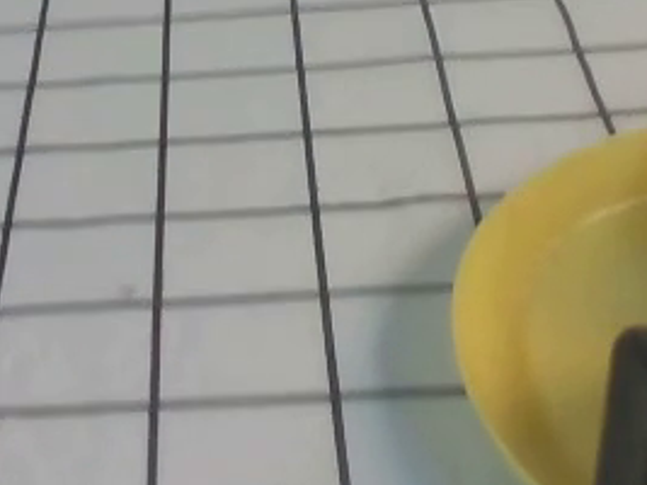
- am i right that the point at (117, 3) is further from camera than the point at (124, 217)
Answer yes or no.
- yes
- From this vantage point, how far off is the point at (81, 175)? Tell me briefly.
- It's about 463 mm away.
- How far is the point at (86, 394) from where the picture was taken? Tell me briefly.
- It's about 388 mm away.
- Can you tell how far the point at (156, 343) is from the camera? Tell me briefly.
- That's 402 mm.
- Roughly how far is the point at (86, 394) from the point at (81, 175) in the actual scene? Tell me briefly.
- Around 98 mm, point to point.
- Estimate the camera's range to the point at (408, 197). Tell me briefly.
- 449 mm, roughly.
